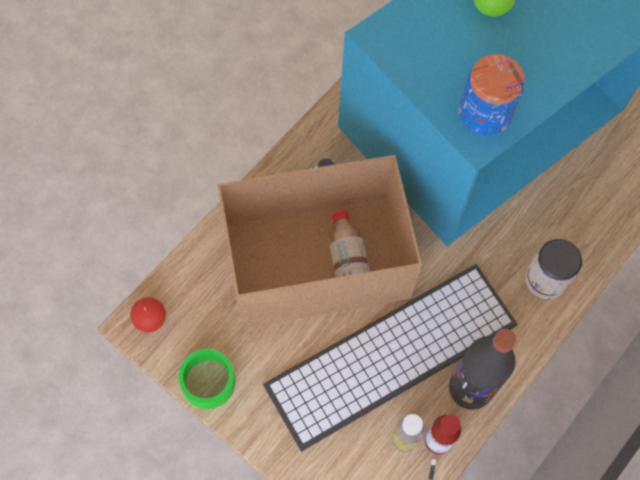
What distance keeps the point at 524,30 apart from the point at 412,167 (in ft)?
0.949

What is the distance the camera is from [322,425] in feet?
5.238

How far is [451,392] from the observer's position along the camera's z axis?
1623 mm

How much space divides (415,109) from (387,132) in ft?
0.504

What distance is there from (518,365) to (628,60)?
58.4cm

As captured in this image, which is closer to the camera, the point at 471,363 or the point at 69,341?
the point at 471,363

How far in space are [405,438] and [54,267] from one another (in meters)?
1.326

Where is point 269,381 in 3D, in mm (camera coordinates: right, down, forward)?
(-85, 238, 1625)

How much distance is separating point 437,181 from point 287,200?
0.892 ft

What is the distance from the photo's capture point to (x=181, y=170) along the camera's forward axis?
8.633ft

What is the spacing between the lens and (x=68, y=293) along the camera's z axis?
8.186 ft

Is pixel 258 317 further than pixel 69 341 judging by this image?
No

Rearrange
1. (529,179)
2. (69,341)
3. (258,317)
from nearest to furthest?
1. (258,317)
2. (529,179)
3. (69,341)

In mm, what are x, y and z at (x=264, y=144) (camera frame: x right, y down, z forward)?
(-153, -264, 2665)

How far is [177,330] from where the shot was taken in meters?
1.670

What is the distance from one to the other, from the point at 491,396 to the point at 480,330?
0.149 m

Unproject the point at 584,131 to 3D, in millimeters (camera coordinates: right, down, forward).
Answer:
(499, -205, 1820)

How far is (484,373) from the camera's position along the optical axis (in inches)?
56.77

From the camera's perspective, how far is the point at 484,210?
1.756m

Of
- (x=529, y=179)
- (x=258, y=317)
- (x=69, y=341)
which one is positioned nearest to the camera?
(x=258, y=317)

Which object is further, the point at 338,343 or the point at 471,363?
the point at 338,343

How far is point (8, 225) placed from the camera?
2.562m

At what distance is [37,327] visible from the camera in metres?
2.460
